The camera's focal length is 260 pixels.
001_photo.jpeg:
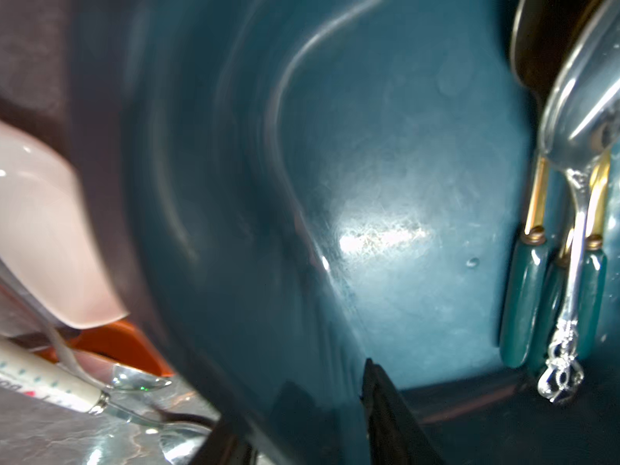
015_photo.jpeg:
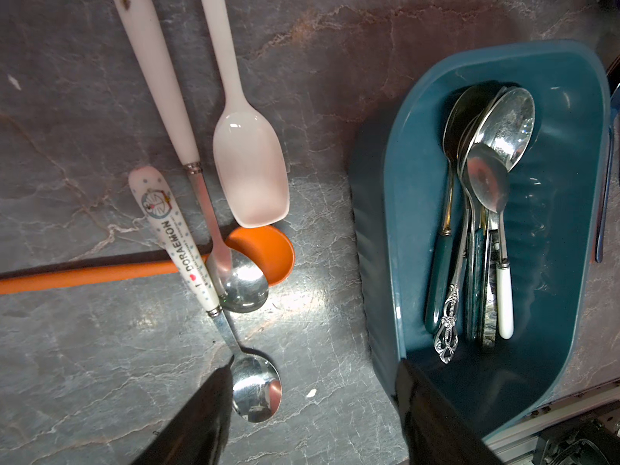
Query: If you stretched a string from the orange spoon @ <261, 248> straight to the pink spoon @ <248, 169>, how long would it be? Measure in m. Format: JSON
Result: {"value_m": 0.045}
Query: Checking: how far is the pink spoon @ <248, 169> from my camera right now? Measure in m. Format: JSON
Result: {"value_m": 0.148}
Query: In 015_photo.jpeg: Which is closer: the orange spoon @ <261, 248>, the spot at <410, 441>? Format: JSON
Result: {"value": "spot at <410, 441>"}
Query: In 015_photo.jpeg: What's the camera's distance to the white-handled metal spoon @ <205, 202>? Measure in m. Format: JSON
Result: {"value_m": 0.148}
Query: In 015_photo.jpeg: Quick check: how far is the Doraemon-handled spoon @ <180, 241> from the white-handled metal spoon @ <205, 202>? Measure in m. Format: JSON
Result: {"value_m": 0.024}
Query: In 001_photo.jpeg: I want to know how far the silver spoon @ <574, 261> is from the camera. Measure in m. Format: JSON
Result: {"value_m": 0.107}
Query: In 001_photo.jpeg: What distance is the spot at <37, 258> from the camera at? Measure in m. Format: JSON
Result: {"value_m": 0.085}
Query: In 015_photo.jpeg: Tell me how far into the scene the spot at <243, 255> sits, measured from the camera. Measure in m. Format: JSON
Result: {"value_m": 0.155}
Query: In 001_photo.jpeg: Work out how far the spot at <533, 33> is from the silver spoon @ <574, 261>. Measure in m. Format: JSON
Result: {"value_m": 0.088}
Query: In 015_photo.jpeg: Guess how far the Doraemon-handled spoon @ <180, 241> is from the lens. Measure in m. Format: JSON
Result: {"value_m": 0.137}
